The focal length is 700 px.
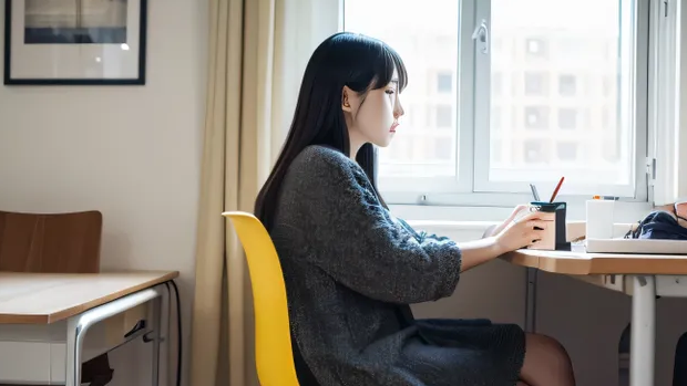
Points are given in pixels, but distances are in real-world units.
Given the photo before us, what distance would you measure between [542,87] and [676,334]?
0.88 metres

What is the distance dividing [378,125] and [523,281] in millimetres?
877

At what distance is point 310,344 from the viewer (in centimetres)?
128

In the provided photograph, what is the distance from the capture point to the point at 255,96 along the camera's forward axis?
207cm

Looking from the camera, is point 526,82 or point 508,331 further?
point 526,82

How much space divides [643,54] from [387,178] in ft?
3.03

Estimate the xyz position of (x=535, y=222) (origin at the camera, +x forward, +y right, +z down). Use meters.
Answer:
(1.38, 0.38, 0.06)

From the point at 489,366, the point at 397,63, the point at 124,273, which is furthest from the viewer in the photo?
the point at 124,273

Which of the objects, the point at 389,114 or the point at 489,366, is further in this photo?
the point at 389,114

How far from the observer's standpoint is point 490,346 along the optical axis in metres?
1.39

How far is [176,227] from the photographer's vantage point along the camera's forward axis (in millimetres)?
2184

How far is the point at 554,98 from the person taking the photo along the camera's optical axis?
2.34 metres

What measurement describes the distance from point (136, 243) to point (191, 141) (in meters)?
0.37

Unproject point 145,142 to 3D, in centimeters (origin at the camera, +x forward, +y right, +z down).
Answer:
(220, -62, -16)

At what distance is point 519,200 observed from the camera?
7.55ft

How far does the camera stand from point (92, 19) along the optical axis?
2.21 metres

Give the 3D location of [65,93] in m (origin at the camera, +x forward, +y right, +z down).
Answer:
(2.22, -0.88, -0.32)

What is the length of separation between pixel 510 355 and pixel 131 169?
137 centimetres

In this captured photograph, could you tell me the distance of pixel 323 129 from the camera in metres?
1.45

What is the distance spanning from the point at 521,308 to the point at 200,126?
1146 mm

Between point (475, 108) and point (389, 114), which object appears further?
point (475, 108)

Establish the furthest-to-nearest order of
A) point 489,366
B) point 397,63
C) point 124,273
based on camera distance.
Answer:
point 124,273
point 397,63
point 489,366

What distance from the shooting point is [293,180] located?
52.6 inches
